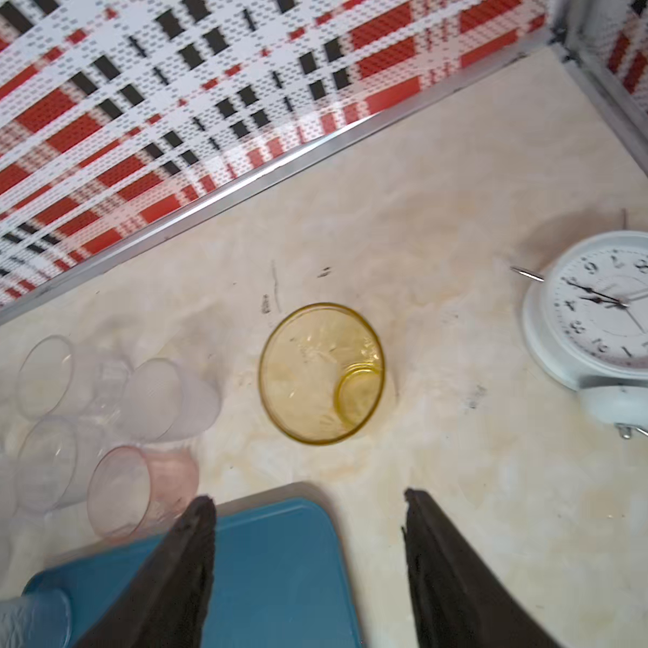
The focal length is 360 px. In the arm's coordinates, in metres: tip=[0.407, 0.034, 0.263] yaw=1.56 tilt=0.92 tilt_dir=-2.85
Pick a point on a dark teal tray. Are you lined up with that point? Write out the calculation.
Dark teal tray: pixel (282, 601)
Going straight down, the gripper lands at: (413, 497)
Offset right in the picture ≈ -0.120 m
Offset up in the picture ≈ -0.080 m
Picture right, in the arm's axes = (cos(yaw), sin(yaw)) = (cos(1.56), sin(1.56)) = (0.011, 1.000)
Picture up, in the arm's axes = (-sin(yaw), cos(yaw)) = (-1.000, 0.011)
Move = offset right · picture right + offset up · picture up = -0.120 · (0.011, 1.000) + (-0.080) · (-1.000, 0.011) = (0.079, -0.121) m
New position = tip + move = (0.407, 0.034) + (0.079, -0.121) = (0.486, -0.087) m
Distance to move = √(0.079² + (-0.121)²) = 0.145 m
Lined up (within 0.02 m)? 0.145 ≥ 0.02, so no
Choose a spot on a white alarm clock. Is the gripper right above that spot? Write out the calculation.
White alarm clock: pixel (624, 306)
Going straight down, the gripper lands at: (413, 497)
Offset right in the picture ≈ 0.163 m
Offset up in the picture ≈ 0.120 m
Picture right, in the arm's axes = (cos(yaw), sin(yaw)) = (cos(1.56), sin(1.56)) = (0.011, 1.000)
Picture up, in the arm's axes = (-sin(yaw), cos(yaw)) = (-1.000, 0.011)
Move = offset right · picture right + offset up · picture up = 0.163 · (0.011, 1.000) + 0.120 · (-1.000, 0.011) = (-0.118, 0.164) m
New position = tip + move = (0.407, 0.034) + (-0.118, 0.164) = (0.289, 0.198) m
Distance to move = √((-0.118)² + 0.164²) = 0.202 m
Lined up (within 0.02 m)? 0.202 ≥ 0.02, so no
